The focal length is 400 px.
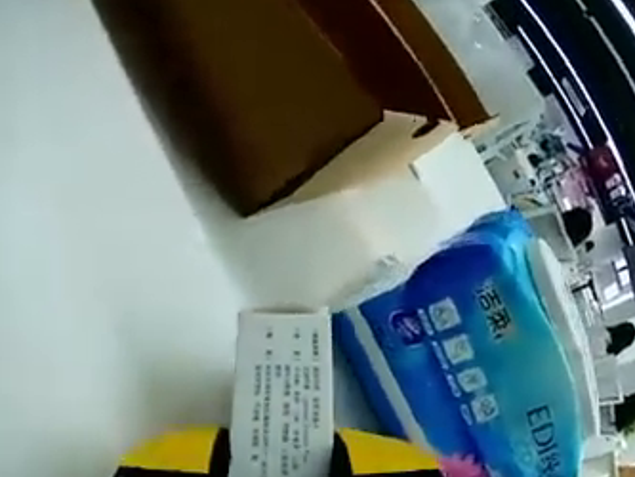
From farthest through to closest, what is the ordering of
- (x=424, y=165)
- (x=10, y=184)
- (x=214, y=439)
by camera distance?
1. (x=424, y=165)
2. (x=10, y=184)
3. (x=214, y=439)

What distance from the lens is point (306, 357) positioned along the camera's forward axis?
115 mm

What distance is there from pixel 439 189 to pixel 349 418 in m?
0.366

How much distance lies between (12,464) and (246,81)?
18.7 centimetres

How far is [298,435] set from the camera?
0.098m

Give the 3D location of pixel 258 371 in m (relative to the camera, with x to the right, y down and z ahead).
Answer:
(-0.016, 0.038, 0.111)

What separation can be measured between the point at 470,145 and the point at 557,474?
2.762ft

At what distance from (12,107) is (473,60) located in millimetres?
1150

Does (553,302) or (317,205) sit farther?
(317,205)

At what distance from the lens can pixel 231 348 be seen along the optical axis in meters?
0.165

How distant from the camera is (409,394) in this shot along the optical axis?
0.197 meters

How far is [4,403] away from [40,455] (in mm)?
20

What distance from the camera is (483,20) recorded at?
0.980 m

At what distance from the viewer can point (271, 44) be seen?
0.557 feet

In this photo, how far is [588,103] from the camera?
4.136 metres

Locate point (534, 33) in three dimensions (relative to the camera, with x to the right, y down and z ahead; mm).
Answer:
(2923, -2652, 4201)

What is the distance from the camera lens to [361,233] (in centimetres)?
29.1

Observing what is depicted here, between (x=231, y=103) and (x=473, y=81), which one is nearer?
(x=231, y=103)

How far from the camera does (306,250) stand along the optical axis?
0.766 ft

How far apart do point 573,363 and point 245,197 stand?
0.610 ft

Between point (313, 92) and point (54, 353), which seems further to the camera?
point (313, 92)

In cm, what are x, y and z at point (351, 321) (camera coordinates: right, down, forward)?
(1.9, 4.4, 21.1)

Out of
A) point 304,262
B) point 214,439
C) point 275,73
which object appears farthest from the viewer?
point 304,262
